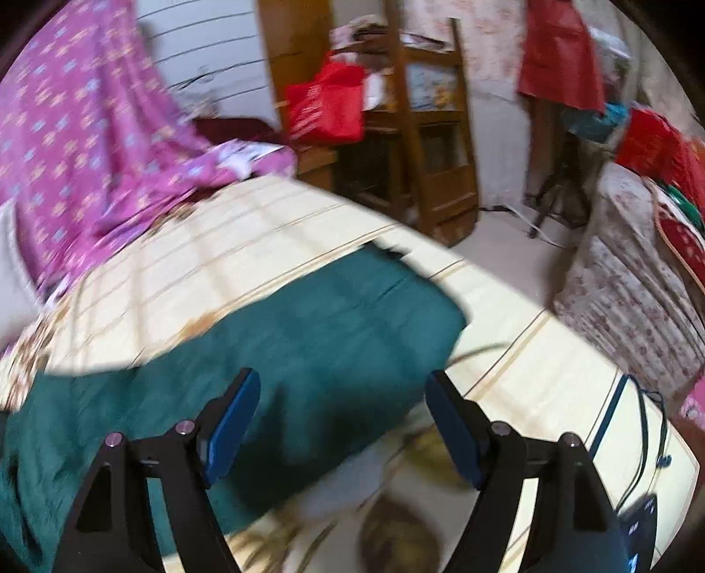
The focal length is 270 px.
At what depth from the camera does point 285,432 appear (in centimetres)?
13.5

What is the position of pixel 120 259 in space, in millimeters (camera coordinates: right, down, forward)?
(-416, -79, 382)

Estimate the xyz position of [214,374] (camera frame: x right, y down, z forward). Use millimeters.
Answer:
(-85, 50, 163)

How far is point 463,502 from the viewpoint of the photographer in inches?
4.21

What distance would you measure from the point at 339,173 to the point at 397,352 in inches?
31.96

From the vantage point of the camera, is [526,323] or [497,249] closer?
[526,323]

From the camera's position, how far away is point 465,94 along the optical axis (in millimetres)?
681

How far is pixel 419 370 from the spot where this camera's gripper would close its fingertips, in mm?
55

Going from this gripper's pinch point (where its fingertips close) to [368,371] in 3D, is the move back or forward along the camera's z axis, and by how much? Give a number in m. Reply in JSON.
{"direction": "forward", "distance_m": 0.029}

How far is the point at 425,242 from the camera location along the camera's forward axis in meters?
0.280

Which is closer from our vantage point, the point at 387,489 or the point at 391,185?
the point at 387,489

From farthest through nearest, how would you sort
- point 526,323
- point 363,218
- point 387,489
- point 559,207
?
point 559,207 > point 363,218 > point 526,323 > point 387,489

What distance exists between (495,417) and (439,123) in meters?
0.921

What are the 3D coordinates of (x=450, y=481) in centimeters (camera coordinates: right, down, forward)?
(6.3, 10.2, 11.9)

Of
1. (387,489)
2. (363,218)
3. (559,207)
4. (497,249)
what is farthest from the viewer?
(559,207)

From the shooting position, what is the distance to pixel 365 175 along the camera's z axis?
0.951 meters

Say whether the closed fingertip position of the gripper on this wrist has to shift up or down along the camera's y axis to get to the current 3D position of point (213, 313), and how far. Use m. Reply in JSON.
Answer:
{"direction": "up", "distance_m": 0.025}

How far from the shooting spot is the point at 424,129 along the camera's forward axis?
754 mm

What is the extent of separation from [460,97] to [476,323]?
0.963 metres

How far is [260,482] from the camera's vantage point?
11.8 cm

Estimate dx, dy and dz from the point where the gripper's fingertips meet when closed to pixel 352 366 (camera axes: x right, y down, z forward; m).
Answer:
(0.006, 0.003, 0.032)

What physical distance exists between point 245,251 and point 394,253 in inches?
7.60

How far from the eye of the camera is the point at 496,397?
0.492 ft

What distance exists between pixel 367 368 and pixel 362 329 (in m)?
0.027

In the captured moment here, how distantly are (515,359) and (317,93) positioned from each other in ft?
3.003

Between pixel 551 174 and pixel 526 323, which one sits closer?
pixel 526 323

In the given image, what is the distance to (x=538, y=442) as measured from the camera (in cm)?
6.1
